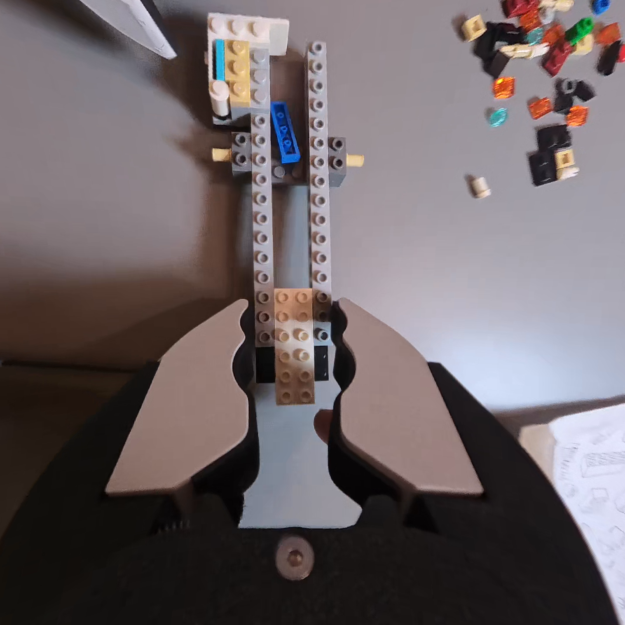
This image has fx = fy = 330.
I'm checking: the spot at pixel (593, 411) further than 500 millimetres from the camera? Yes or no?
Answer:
no
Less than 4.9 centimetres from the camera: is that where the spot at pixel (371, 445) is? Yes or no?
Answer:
no
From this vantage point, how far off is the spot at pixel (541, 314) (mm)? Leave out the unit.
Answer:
194
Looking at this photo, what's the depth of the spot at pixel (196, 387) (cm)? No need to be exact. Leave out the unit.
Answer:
8
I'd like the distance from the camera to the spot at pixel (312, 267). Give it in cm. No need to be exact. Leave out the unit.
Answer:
14
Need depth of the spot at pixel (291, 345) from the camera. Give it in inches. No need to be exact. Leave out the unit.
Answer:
5
